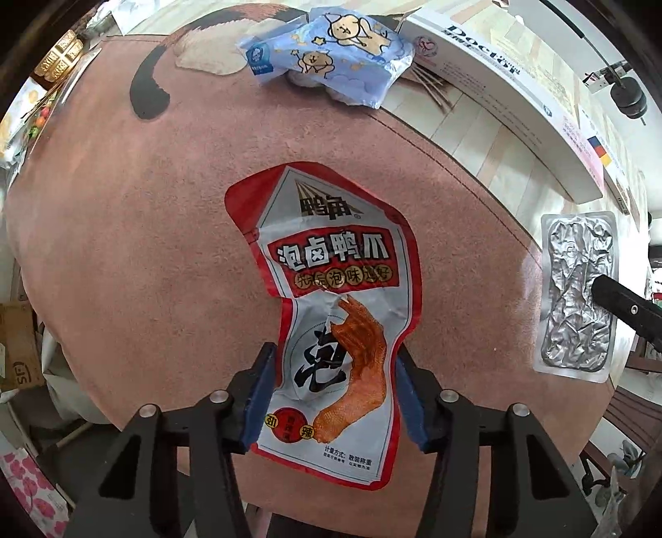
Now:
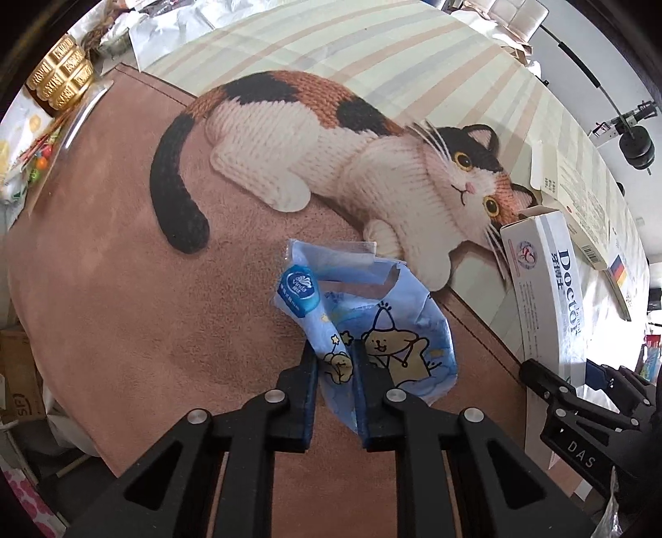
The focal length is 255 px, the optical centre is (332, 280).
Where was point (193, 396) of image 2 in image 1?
[137, 229]
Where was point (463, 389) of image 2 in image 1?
[413, 198]
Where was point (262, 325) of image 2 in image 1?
[199, 147]
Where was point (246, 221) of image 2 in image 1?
[196, 87]
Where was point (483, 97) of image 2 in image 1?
[415, 0]
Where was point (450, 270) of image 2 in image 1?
hidden
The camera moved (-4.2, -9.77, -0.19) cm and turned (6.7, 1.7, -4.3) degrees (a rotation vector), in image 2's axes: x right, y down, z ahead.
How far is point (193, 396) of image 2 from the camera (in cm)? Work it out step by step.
Same point in image 1: (137, 229)
Lens distortion: too large to triangulate
Depth by eye ≈ 12.6 cm
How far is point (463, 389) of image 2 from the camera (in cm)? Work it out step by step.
Same point in image 1: (413, 198)
Lens distortion: too large to triangulate
Depth by eye ≈ 13.9 cm
